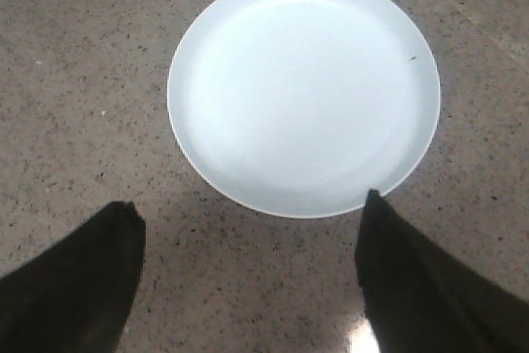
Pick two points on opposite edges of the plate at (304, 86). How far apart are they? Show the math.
True size: about 18.4 cm
Edges: (167, 95), (440, 95)
Size in the image = 440 - 167 = 273 px
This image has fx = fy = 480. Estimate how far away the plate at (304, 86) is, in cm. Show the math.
Depth = focal length * true size / size in the image = 480 * 18.4 / 273 = 32.4 cm
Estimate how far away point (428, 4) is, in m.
0.37
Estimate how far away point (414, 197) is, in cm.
31.7
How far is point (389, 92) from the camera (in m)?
0.34
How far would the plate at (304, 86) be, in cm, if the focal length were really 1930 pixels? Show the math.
Depth = focal length * true size / size in the image = 1930 * 18.4 / 273 = 130.1 cm
